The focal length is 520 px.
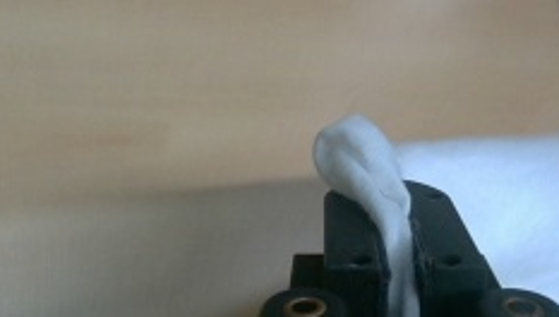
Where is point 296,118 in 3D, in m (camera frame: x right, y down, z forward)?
(0.006, -0.013, 0.184)

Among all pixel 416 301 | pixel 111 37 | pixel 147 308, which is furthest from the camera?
pixel 111 37

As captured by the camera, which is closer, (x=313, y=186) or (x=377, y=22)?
(x=313, y=186)

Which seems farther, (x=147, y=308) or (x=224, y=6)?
(x=224, y=6)

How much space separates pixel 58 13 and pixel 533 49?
0.223 metres

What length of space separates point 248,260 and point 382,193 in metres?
0.054

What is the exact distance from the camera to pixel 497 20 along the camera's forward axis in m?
0.272

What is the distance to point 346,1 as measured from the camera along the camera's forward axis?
9.27 inches

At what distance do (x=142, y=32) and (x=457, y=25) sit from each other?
0.500ft

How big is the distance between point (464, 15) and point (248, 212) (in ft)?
0.567

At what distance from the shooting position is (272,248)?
0.151 m

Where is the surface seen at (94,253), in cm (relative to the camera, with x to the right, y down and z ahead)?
(-4.6, 2.4, 13.5)

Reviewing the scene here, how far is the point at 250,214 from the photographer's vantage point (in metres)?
0.156

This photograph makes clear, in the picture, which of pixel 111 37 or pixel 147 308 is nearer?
pixel 147 308

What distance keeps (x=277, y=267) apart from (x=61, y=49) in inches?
3.70

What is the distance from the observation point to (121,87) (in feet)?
0.551

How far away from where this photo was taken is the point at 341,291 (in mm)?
82

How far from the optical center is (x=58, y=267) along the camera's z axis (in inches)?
5.13

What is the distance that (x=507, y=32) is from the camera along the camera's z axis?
269mm

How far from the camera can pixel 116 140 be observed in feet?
0.513

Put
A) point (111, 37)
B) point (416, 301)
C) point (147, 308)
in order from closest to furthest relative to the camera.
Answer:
point (416, 301)
point (147, 308)
point (111, 37)

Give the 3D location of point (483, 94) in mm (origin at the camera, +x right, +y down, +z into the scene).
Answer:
(92, -29, 230)
